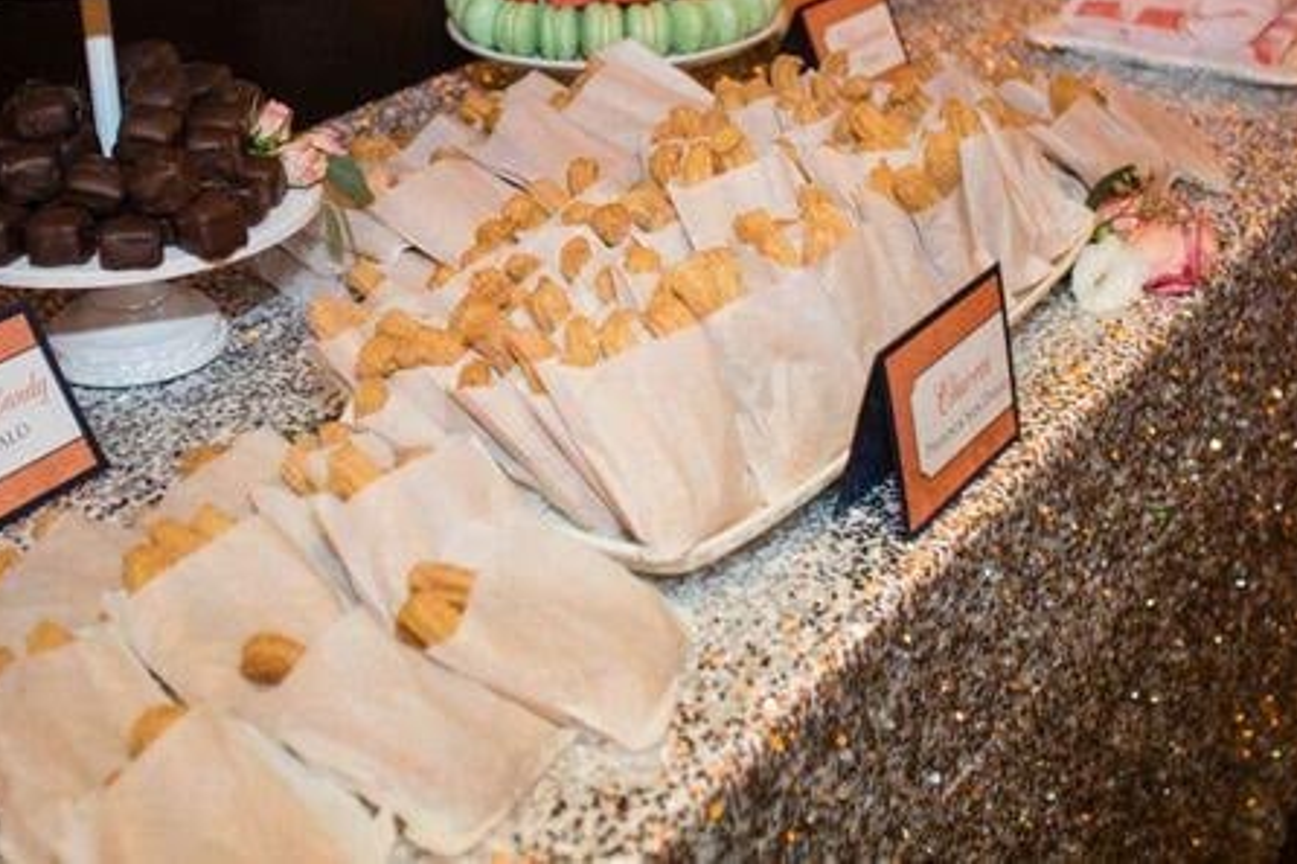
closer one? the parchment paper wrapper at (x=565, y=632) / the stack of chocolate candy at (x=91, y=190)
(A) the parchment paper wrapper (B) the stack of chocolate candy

(A) the parchment paper wrapper

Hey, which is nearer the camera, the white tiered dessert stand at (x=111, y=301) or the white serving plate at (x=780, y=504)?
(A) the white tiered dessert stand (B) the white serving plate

(B) the white serving plate

